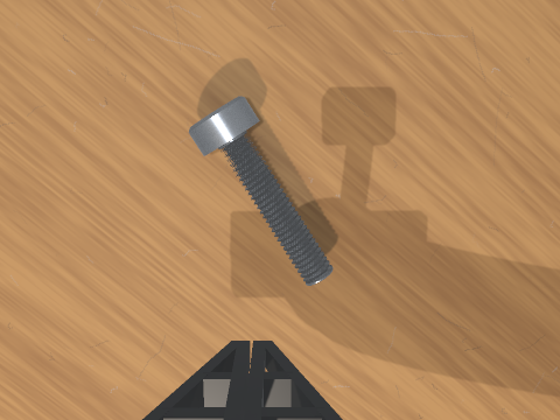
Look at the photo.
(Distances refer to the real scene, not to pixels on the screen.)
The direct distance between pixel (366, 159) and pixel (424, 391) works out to 158 millimetres.
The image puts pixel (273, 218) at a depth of 355 millimetres.
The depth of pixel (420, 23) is 363 millimetres.
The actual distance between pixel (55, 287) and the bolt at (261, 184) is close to 151 millimetres.
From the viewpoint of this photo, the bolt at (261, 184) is 352 millimetres away.
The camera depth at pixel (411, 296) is 393 millimetres.
